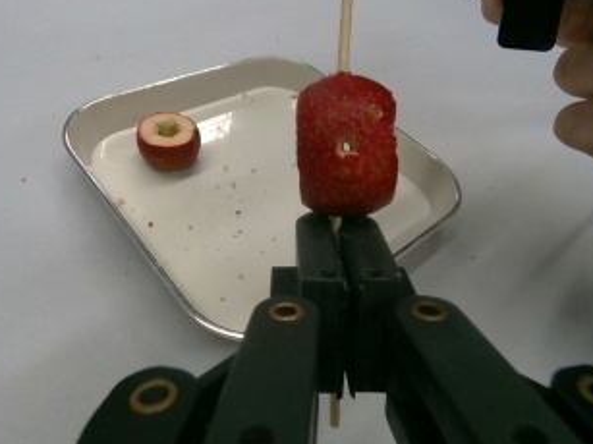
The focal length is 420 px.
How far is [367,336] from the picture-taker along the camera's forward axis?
77 millimetres

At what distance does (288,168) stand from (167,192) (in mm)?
62

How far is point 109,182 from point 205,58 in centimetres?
13.0

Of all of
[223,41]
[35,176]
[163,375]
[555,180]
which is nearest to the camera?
[163,375]

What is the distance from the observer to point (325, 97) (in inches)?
3.43

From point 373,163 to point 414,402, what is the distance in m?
0.046

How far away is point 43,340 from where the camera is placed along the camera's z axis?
141 millimetres

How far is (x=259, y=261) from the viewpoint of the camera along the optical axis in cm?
17.6

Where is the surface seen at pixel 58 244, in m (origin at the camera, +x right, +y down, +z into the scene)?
(-0.096, 0.009, 0.167)

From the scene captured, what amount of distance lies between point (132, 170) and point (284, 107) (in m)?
0.102

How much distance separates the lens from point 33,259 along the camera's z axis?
16.1 centimetres

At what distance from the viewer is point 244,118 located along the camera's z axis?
23.9 centimetres

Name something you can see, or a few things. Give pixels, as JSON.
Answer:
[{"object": "upright wooden skewer", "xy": [346, 27]}]

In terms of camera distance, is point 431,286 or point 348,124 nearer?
point 348,124

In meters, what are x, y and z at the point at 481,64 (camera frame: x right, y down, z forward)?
(0.155, -0.132, 0.352)

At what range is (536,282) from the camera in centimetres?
20.1

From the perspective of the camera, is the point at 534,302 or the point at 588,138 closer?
the point at 588,138

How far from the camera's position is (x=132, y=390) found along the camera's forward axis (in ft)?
0.187
